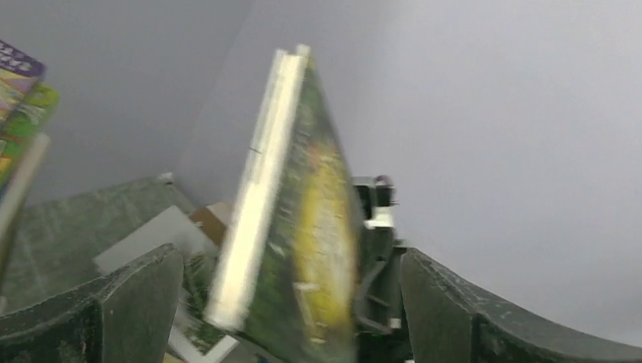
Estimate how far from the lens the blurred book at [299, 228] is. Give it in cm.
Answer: 21.3 centimeters
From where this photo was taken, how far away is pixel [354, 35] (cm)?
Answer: 78.0 centimeters
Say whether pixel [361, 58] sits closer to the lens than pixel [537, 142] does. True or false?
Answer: false
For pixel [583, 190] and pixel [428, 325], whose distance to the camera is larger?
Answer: pixel [583, 190]
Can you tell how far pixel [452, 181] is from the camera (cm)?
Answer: 75.1 centimeters
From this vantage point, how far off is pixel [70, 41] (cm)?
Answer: 61.7 centimeters
